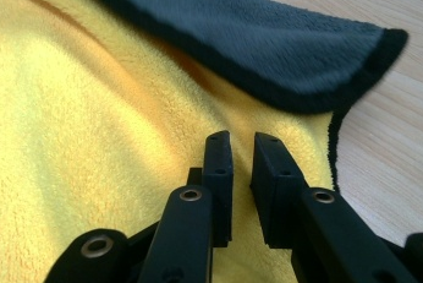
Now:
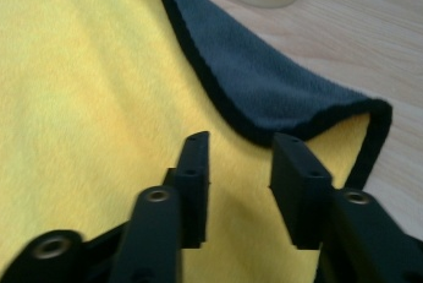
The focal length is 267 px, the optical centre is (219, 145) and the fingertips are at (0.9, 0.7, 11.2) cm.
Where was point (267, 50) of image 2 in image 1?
[259, 4]
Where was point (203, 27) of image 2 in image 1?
out of view
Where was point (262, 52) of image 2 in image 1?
[256, 7]
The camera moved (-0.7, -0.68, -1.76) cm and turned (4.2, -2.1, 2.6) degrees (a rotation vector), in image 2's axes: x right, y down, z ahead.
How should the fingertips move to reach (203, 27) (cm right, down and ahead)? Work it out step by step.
In image 1: out of view, so can't triangulate
Depth by eye: about 18.7 cm
Right of the camera = (x - centre x) * depth / focal length = (203 - 219) * 18.7 / 267 = -1.1 cm
Down from the camera = (y - centre y) * depth / focal length = (27 - 145) * 18.7 / 267 = -8.3 cm
Offset = (right, down, depth) - fingertips = (-1.1, -8.3, 18.7) - (0.9, 0.7, 11.2) = (-2.0, -9.0, 7.5) cm
Between the fingers? no
